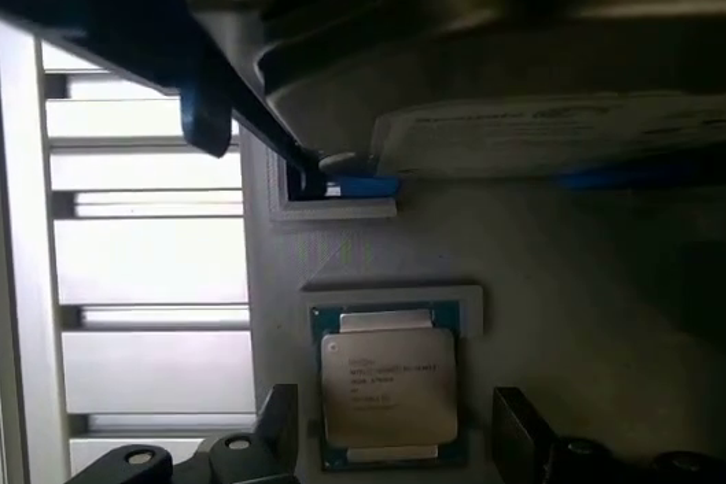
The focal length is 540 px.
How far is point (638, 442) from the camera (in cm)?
18.2
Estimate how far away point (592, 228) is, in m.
0.176
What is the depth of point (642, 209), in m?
0.175
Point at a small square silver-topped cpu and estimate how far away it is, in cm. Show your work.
Position in the image: (389, 385)
Endpoints: (321, 391), (456, 386)
Size in pixels = √((456 − 321)² + (391 − 386)²) = 135 px
Actual size ≈ 4.2 cm
Depth = focal length × actual size / size in pixels = 540 × 4.2 / 135 = 16.8 cm
